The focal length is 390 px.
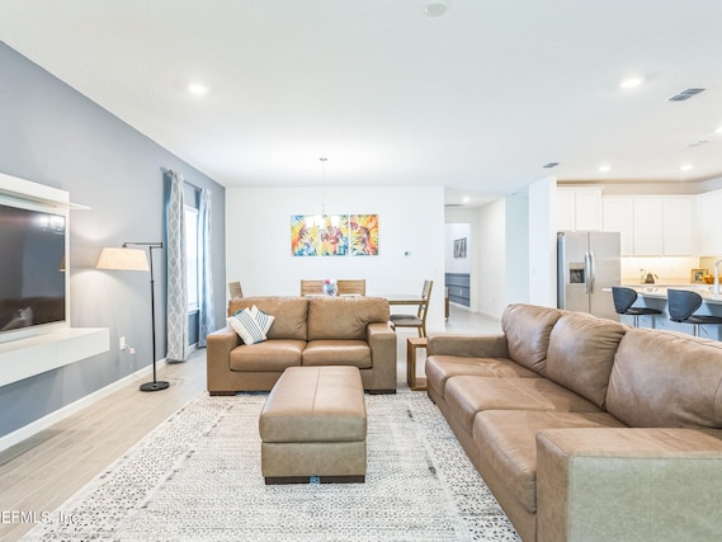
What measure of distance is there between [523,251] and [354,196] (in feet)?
11.6

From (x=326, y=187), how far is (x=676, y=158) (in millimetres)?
5200

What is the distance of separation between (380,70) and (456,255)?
9033 millimetres

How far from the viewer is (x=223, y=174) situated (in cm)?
605

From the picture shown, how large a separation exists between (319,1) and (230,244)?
5506 mm

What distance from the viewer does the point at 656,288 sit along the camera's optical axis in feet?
18.1

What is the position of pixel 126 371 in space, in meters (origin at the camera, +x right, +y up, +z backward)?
(-2.37, -1.01, -3.82)

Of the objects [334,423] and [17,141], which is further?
[17,141]

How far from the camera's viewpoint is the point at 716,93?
346 centimetres

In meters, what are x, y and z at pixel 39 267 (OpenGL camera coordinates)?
(-2.25, 0.03, -2.63)

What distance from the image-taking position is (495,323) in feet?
26.6

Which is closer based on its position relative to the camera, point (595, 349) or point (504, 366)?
point (595, 349)

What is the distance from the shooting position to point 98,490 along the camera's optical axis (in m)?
1.98

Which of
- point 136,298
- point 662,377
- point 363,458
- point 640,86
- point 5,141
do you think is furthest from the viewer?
point 136,298

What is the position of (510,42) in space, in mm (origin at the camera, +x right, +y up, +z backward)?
(978, 1500, -2601)

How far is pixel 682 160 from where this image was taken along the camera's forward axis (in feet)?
18.6

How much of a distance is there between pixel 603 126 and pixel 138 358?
18.0ft

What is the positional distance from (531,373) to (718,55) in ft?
8.51

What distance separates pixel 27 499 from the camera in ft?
6.25

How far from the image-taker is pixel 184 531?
1.69 metres

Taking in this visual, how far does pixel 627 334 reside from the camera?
211 centimetres

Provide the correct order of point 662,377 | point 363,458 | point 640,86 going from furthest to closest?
point 640,86
point 363,458
point 662,377

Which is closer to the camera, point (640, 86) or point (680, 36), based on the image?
point (680, 36)
